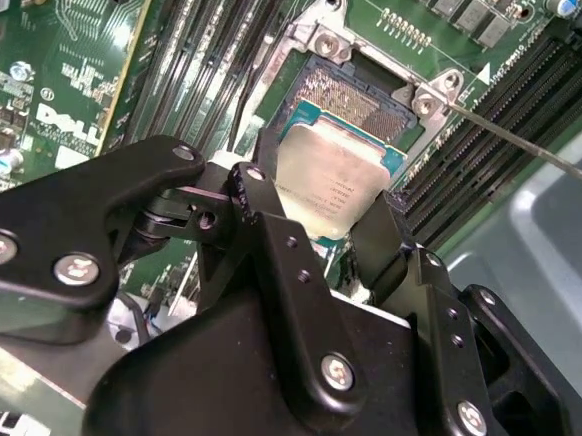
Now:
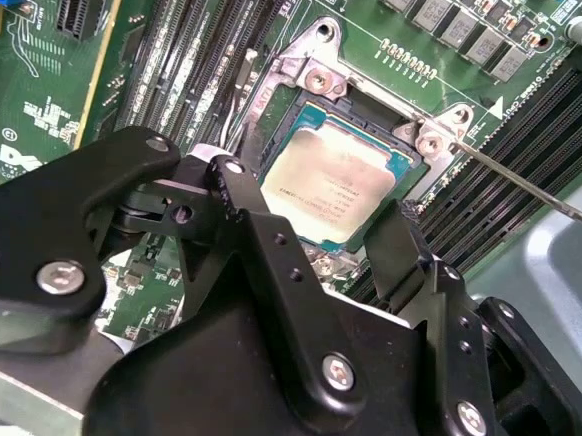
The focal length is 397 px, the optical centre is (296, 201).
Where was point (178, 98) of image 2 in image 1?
[202, 60]
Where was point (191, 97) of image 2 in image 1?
[213, 59]
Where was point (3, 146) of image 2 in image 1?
[40, 105]
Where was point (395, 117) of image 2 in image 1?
[394, 81]
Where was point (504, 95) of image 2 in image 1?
[491, 62]
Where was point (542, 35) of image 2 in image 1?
[524, 7]
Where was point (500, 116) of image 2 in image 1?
[487, 82]
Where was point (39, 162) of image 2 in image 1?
[72, 121]
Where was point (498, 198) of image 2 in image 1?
[485, 159]
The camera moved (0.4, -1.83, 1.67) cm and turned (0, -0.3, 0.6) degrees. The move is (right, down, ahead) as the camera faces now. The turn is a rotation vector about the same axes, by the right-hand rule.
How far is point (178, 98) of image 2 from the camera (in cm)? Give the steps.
Same point in image 1: (202, 60)
Lens distortion: small
With the camera's turn undone = (202, 60) rotated by (0, 0.3, -0.6) degrees = (203, 61)
Disparity in y = 61 - 98 = -37 px
Pixels from centre = 61 - 201 = -140 px
Depth = (focal length × move down - pixels from centre × move ahead) / disparity = (397 × (-1.83) - (-140) × 1.67) / (-37) = (-726.51 - (-233.8)) / (-37) = -492.71 / (-37) = 13.3 cm
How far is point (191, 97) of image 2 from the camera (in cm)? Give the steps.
Same point in image 1: (213, 59)
Lens distortion: small
With the camera's turn undone = (213, 59) rotated by (0, 0.3, -0.6) degrees = (214, 60)
Disparity in y = 60 - 97 = -37 px
Pixels from centre = 60 - 201 = -141 px
Depth = (focal length × move down - pixels from centre × move ahead) / disparity = (397 × (-1.83) - (-141) × 1.67) / (-37) = (-726.51 - (-235.47)) / (-37) = -491.04 / (-37) = 13.3 cm
